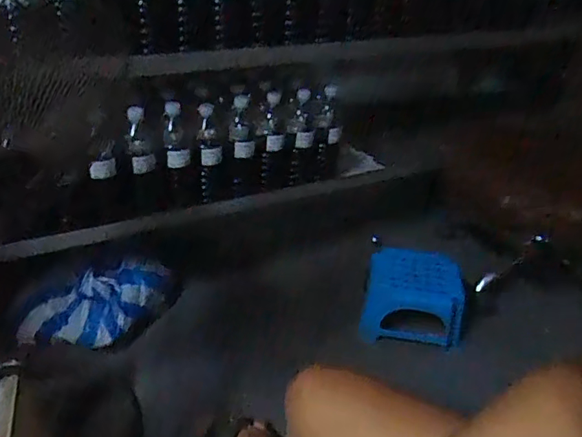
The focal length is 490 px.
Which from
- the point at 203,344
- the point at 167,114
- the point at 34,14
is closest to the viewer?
the point at 34,14

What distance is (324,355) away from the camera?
1.463 meters

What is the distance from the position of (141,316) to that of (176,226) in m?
0.238

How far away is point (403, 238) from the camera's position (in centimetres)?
165.0

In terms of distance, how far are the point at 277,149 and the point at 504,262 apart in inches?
27.95

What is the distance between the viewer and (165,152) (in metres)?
1.060

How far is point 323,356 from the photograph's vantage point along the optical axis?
4.804 feet

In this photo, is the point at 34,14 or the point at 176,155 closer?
the point at 34,14

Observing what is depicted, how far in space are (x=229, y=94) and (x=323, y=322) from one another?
73.3 cm

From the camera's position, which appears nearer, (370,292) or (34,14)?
(34,14)

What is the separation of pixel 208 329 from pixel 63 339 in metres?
0.368

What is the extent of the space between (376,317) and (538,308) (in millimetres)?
556

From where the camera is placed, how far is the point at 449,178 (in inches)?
58.24

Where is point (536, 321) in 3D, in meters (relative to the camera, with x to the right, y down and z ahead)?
(0.724, 0.304, 1.449)

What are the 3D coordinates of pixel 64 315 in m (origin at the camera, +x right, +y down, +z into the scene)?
(-0.510, 0.220, 1.109)

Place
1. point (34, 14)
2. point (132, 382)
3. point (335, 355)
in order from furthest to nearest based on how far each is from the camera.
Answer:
point (335, 355)
point (132, 382)
point (34, 14)

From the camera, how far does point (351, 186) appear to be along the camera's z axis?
1.350 m

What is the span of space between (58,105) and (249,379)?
84.7 centimetres

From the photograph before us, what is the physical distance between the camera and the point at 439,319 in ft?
4.012

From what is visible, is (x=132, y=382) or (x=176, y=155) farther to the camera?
(x=132, y=382)

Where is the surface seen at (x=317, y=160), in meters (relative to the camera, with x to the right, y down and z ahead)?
(0.068, -0.146, 1.239)

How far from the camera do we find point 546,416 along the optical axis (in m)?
0.362

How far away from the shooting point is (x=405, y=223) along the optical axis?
159.7 centimetres
